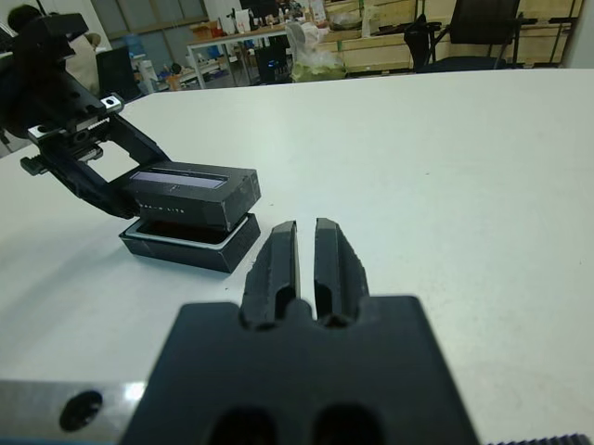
Question: Give the depth of the surface at (574, 50) relative to the camera. Use inches. No need to be exact.
Answer: 67 inches

Question: Give the depth of the surface at (91, 156) relative to the camera. Use inches. No need to be exact.
Answer: 9 inches

Question: Give the depth of the surface at (129, 210) relative to the camera. Use inches. No need to be exact.
Answer: 9 inches

Question: Give the depth of the surface at (50, 327) relative to the camera. Use inches. No need to be exact.
Answer: 8 inches

Question: Give the depth of the surface at (188, 231) relative to the camera. Use inches. No need to be exact.
Answer: 9 inches

